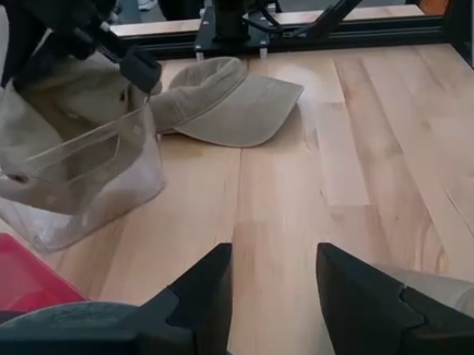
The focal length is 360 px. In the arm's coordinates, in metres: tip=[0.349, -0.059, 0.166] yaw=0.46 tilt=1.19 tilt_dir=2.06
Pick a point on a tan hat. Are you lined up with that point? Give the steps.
Tan hat: at (225, 105)
Going straight down, the gripper lands: below the picture
Gap right in the picture ≈ -0.043 m
Gap up in the picture ≈ 0.354 m
Picture right, in the arm's axes = (cos(yaw), sin(yaw)) = (cos(0.46), sin(0.46)) = (0.896, 0.444)
Picture up, in the arm's axes = (-sin(yaw), cos(yaw)) = (-0.444, 0.896)
Move = gap right × picture right + gap up × picture up = -0.043 × (0.896, 0.444) + 0.354 × (-0.444, 0.896) = (-0.196, 0.298) m
Goal = tip + move = (0.349, -0.059) + (-0.196, 0.298) = (0.153, 0.239) m
Distance to move = √((-0.196)² + 0.298²) = 0.357 m
Lined up (within 0.02 m)? 0.357 ≥ 0.02, so no
